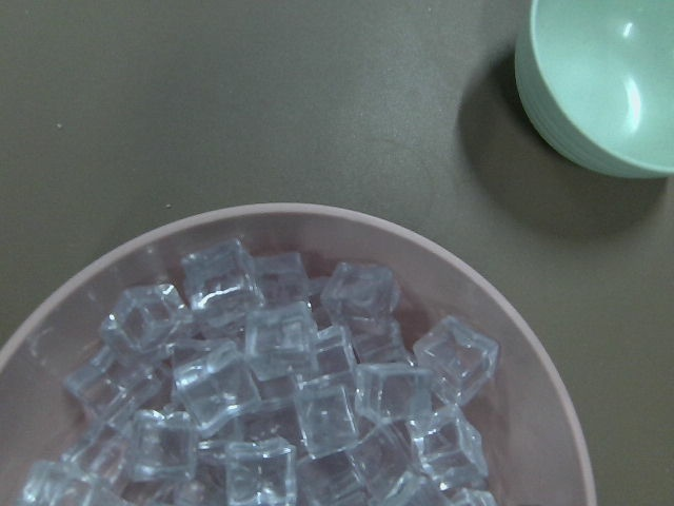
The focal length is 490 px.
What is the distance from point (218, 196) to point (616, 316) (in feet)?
0.76

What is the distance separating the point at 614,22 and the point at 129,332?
313mm

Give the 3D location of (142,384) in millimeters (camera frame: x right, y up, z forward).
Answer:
(-74, -50, 184)

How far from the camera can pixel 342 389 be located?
0.19 meters

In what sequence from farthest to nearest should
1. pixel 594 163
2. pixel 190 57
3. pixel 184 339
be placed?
1. pixel 190 57
2. pixel 594 163
3. pixel 184 339

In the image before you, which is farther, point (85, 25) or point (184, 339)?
point (85, 25)

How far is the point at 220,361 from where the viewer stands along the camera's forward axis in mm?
182

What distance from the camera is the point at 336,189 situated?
0.27 meters

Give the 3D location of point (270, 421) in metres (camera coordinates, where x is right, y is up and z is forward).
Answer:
(-0.026, -0.065, 0.186)

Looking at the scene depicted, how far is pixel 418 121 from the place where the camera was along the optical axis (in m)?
0.28

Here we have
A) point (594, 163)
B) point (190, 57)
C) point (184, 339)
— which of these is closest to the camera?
point (184, 339)

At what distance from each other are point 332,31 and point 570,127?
14.3 cm

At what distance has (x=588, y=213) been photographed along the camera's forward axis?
11.26 inches

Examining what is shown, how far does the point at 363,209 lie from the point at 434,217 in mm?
40

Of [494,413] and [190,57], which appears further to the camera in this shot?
[190,57]

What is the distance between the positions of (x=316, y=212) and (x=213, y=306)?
55mm

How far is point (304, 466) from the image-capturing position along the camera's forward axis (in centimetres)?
18.4

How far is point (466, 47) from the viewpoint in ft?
0.96

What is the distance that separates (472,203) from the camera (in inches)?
10.89

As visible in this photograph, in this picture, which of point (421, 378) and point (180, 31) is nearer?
point (421, 378)

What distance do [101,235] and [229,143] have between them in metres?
0.08

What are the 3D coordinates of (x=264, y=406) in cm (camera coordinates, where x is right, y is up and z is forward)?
(-2.8, -5.9, 18.5)

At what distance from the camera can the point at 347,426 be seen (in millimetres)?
185
